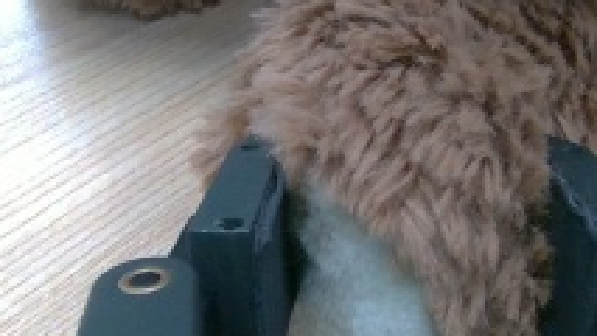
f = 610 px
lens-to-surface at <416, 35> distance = 0.092 m
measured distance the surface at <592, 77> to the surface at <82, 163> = 0.113 m
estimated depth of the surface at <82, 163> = 0.148 m
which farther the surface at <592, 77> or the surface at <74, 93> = The surface at <74, 93>
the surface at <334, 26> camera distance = 0.097 m
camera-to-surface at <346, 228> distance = 0.085 m
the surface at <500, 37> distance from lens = 0.097 m
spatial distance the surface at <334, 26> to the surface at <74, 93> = 0.089 m
